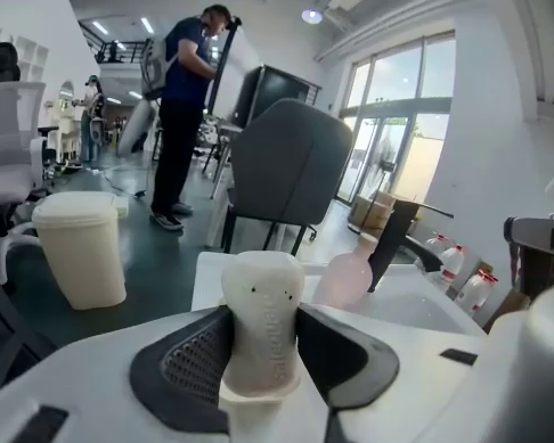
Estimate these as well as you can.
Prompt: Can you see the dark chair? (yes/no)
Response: Yes

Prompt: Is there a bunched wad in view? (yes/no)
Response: No

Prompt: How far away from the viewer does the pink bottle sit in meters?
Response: 0.248 m

